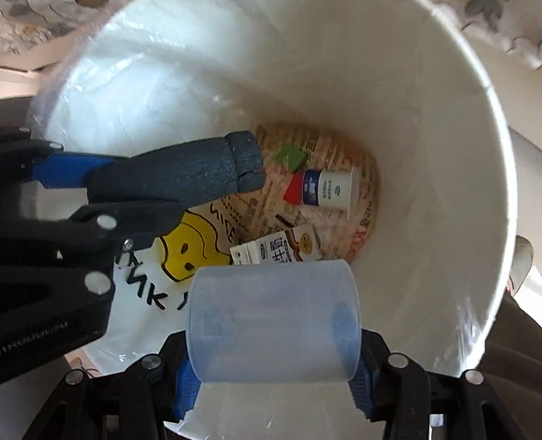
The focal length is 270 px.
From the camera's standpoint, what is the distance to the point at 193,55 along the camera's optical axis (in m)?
0.148

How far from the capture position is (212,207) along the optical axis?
0.315 m

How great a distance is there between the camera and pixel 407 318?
0.119 m

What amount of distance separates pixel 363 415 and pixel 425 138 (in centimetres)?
13.7

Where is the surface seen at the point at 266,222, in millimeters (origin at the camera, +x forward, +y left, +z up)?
(375, 7, -3)

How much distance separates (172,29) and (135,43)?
0.072 feet

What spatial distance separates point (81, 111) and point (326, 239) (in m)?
0.308

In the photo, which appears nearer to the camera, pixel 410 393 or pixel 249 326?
pixel 410 393

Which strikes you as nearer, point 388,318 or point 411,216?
point 388,318

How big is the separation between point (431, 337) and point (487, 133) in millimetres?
82

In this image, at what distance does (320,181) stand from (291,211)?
0.073 meters

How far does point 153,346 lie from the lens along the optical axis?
0.156 m

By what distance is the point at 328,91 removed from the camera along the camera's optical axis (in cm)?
20.4

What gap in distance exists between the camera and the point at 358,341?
7.9cm

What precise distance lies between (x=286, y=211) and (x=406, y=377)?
311 mm

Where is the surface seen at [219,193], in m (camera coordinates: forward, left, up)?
(0.124, 0.024, 0.012)

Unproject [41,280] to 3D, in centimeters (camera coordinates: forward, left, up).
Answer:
(4.1, 4.9, -1.1)

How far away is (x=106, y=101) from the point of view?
0.137 m

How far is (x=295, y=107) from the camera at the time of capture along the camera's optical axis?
0.260 metres

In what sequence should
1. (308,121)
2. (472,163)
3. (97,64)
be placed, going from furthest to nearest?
(308,121), (97,64), (472,163)

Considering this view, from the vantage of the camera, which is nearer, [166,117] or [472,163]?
[472,163]

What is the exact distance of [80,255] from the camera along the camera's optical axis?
6.1cm

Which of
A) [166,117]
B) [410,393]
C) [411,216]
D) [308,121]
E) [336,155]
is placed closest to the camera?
[410,393]
